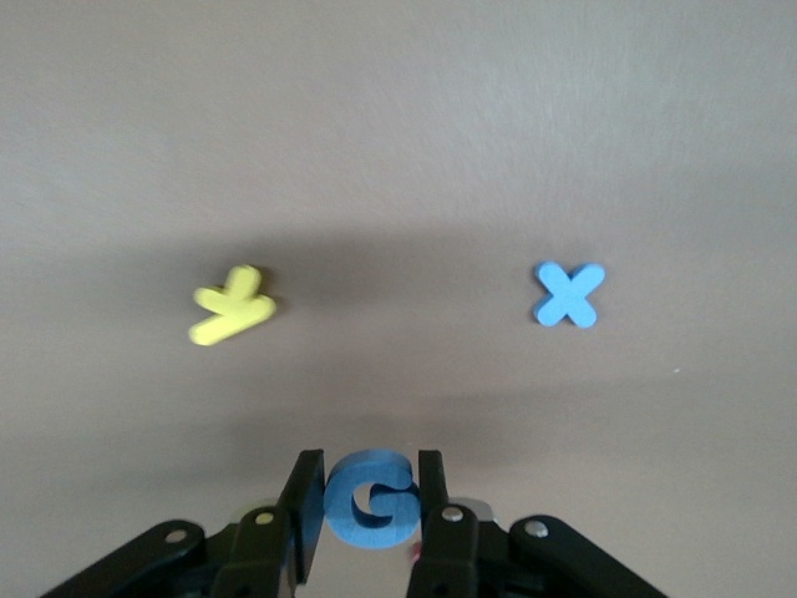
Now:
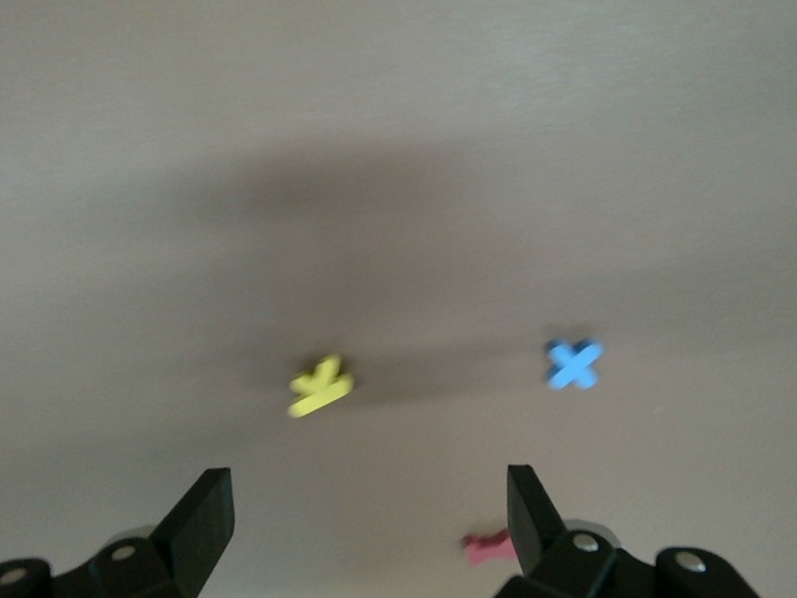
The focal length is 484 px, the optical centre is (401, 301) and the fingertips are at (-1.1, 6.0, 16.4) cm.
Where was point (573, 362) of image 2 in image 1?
[566, 290]
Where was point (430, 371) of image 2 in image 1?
[379, 294]
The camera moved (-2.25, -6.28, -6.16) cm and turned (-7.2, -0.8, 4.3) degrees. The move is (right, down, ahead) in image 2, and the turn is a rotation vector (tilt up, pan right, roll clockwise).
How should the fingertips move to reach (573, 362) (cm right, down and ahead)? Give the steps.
In image 1: (566, 290)
Lens distortion: small
Corrected for the turn = (566, 290) rotated by (7.2, 0.8, -4.3) degrees = (572, 216)
Shift in y = 216 − 362 = -146 px
Pixels from centre = 216 − 301 = -85 px
Depth = (focal length × move down − pixels from centre × move ahead) ÷ shift = (484 × (-6.28) − (-85) × (-6.16)) ÷ (-146) = (-3039.52 − 523.6) ÷ (-146) = -3563.12 ÷ (-146) = 24.4 cm
Right of the camera = (x − centre x) × depth ÷ focal length = (573 − 401) × 24.4 ÷ 484 = 8.7 cm
Down from the camera = (y − centre y) × depth ÷ focal length = (362 − 301) × 24.4 ÷ 484 = 3.1 cm
Offset = (right, down, depth) − fingertips = (8.7, 3.1, 24.4) − (-1.1, 6.0, 16.4) = (9.8, -2.9, 8.0) cm
Between the fingers? no
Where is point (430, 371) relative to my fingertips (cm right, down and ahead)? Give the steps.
In image 1: (379, 294)
Lens distortion: small
Corrected for the turn = (379, 294) rotated by (7.2, 0.8, -4.3) degrees = (383, 234)
Shift in y = 234 − 371 = -137 px
Pixels from centre = 234 − 301 = -67 px
Depth = (focal length × move down − pixels from centre × move ahead) ÷ shift = (484 × (-6.28) − (-67) × (-6.16)) ÷ (-137) = (-3039.52 − 412.72) ÷ (-137) = -3452.24 ÷ (-137) = 25.2 cm
Right of the camera = (x − centre x) × depth ÷ focal length = (430 − 401) × 25.2 ÷ 484 = 1.5 cm
Down from the camera = (y − centre y) × depth ÷ focal length = (371 − 301) × 25.2 ÷ 484 = 3.6 cm
Offset = (right, down, depth) − fingertips = (1.5, 3.6, 25.2) − (-1.1, 6.0, 16.4) = (2.6, -2.4, 8.8) cm
Between the fingers? no
